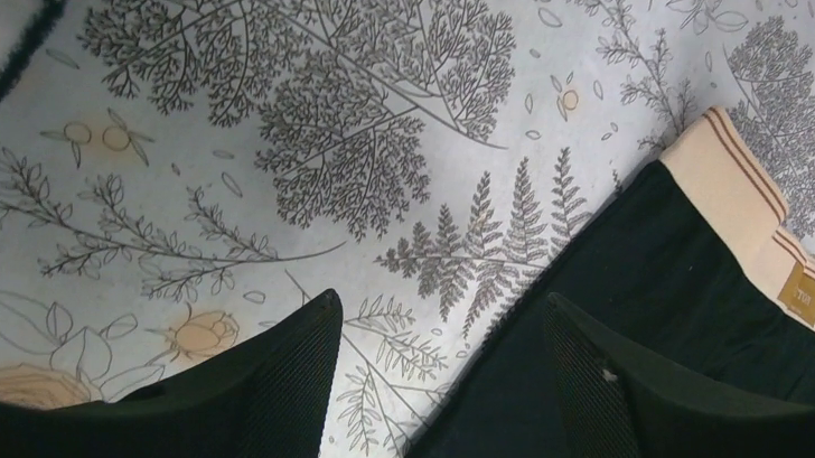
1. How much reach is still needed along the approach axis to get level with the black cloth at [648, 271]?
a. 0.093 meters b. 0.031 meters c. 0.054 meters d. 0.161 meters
c.
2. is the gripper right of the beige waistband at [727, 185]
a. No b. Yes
a.
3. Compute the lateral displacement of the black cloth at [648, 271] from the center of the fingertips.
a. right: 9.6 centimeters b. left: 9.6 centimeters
a.
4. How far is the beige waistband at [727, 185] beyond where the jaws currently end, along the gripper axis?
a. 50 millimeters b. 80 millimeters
b.
